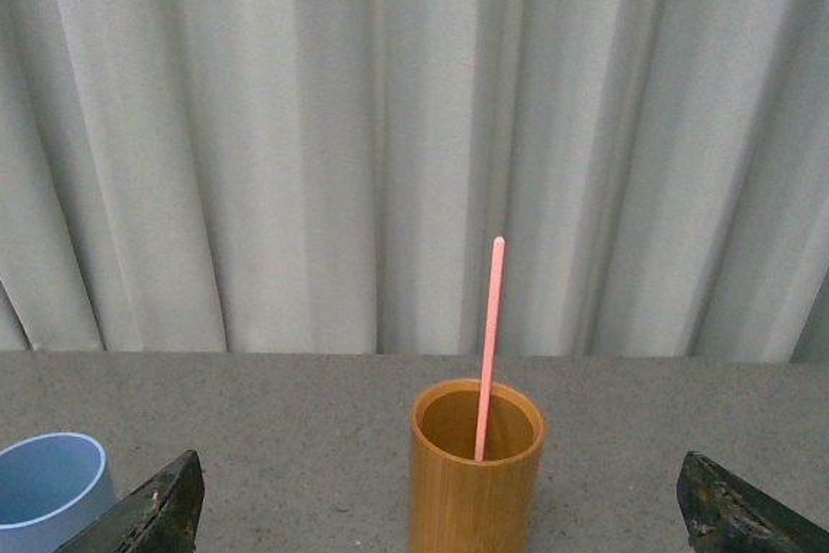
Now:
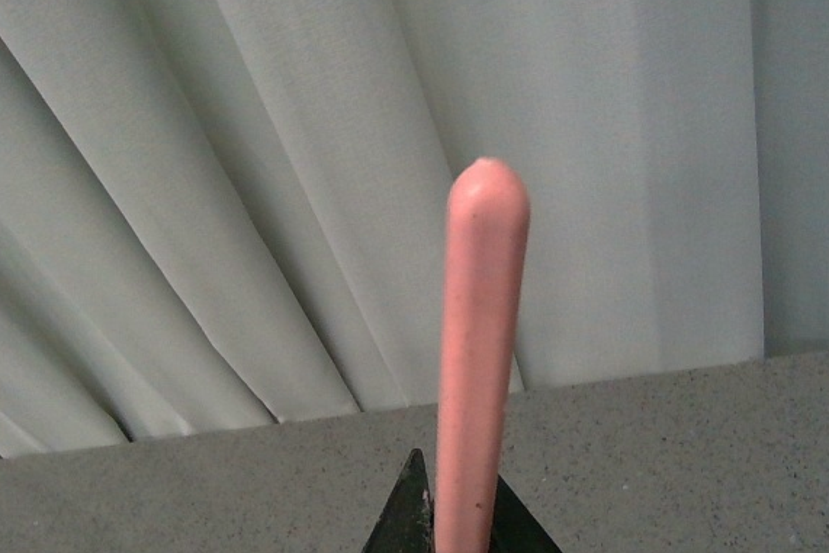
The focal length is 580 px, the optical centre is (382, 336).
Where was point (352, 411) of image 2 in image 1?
[97, 348]
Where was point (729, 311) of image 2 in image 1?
[352, 317]
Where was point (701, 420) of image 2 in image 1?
[322, 377]
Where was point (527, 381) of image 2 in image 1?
[230, 345]
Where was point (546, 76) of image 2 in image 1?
[259, 147]
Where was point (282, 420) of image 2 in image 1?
[36, 347]
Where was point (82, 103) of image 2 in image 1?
out of view
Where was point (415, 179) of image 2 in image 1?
[173, 184]
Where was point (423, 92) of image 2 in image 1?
[189, 134]
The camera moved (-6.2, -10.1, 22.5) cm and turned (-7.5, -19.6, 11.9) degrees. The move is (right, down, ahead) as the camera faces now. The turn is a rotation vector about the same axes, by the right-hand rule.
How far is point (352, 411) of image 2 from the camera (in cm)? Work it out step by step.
In image 1: (97, 348)
Lens distortion: small
With the camera's turn undone = (97, 348) rotated by (7.5, 19.6, -11.9) degrees = (314, 308)
Parallax in y = 308 - 411 = -103 px
Pixels from centre = 308 - 336 = -28 px
Depth = (focal length · move down - pixels from centre · move ahead) / parallax = (580 · (-10.1) - (-28) · 22.5) / (-103) = (-5858 - (-630)) / (-103) = -5228 / (-103) = 50.8 cm
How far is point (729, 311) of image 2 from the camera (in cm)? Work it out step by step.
In image 1: (352, 317)
Lens distortion: small
With the camera's turn undone = (352, 317) rotated by (7.5, 19.6, -11.9) degrees = (543, 223)
Parallax in x = 543 - 729 = -186 px
Pixels from centre = 543 - 382 = 161 px
Depth = (focal length · move right - pixels from centre · move ahead) / parallax = (580 · (-6.2) - 161 · 22.5) / (-186) = (-3596 - 3622.5) / (-186) = -7218.5 / (-186) = 38.8 cm
